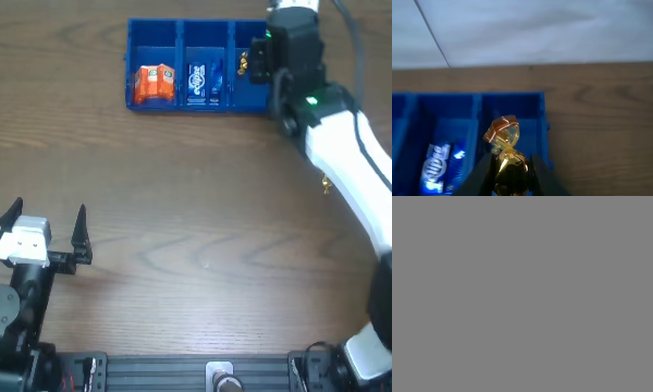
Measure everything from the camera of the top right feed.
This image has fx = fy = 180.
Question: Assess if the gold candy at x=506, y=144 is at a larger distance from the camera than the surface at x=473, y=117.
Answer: no

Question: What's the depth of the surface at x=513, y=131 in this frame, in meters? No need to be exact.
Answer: about 0.11 m

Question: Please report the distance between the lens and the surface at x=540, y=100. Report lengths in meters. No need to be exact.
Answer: about 0.26 m

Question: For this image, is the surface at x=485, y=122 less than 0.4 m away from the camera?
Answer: yes

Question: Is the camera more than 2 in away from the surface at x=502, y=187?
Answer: yes

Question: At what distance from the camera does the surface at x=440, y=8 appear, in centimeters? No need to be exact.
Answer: about 27 cm

